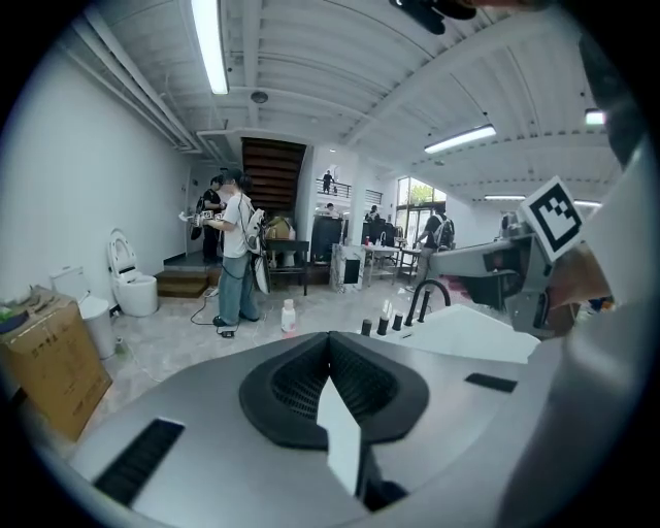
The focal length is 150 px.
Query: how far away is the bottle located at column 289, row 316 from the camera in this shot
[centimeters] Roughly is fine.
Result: 49 cm
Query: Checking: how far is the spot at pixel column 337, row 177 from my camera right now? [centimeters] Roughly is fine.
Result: 796 cm
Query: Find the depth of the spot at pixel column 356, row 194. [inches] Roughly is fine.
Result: 106 in
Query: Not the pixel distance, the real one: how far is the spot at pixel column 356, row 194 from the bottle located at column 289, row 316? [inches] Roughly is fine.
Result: 106 in
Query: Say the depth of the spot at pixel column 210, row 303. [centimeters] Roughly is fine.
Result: 166 cm
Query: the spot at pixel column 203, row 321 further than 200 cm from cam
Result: no
